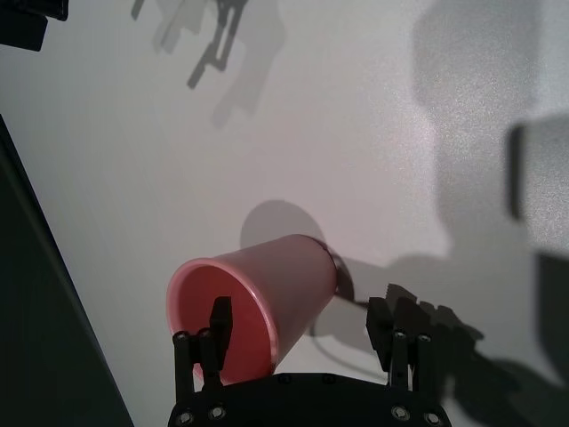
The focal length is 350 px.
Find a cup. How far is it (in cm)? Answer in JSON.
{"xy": [284, 285], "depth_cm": 16.1}
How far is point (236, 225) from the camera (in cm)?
25.4
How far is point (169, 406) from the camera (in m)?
0.345
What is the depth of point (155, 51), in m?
0.266
